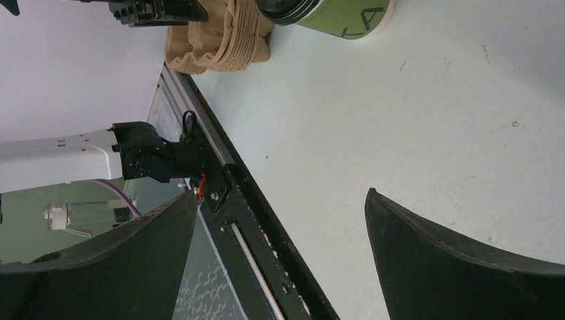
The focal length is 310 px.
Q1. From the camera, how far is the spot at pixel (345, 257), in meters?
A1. Approx. 0.324 m.

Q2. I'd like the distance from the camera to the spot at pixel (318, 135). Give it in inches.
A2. Approx. 14.1 in.

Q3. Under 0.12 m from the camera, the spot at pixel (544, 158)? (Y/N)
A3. N.

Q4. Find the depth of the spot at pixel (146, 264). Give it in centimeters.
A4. Approx. 9.3 cm.

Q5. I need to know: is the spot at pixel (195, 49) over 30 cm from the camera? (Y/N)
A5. Y.

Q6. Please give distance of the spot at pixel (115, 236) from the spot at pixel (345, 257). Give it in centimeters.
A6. Approx. 27.4 cm.

